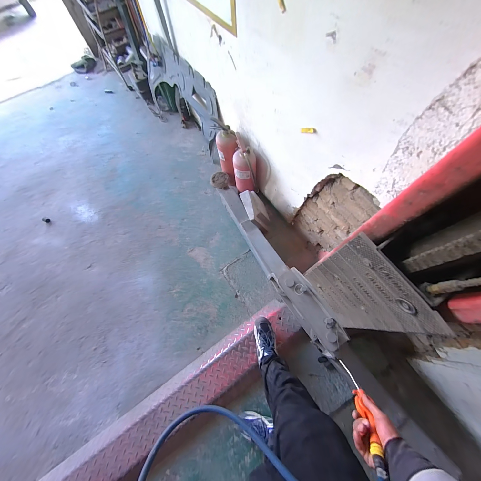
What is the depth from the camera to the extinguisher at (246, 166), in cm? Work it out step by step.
Edges: (237, 132), (240, 193)
Physical size across the line of sight ≈ 35.9 cm
Apparent size = √((240 − 237)² + (193 − 132)²) = 61 px
Focal length ≈ 210 px
Distance from the camera = focal length × physical size ÷ apparent size = 210 × 35.9 ÷ 61 = 123.6 cm
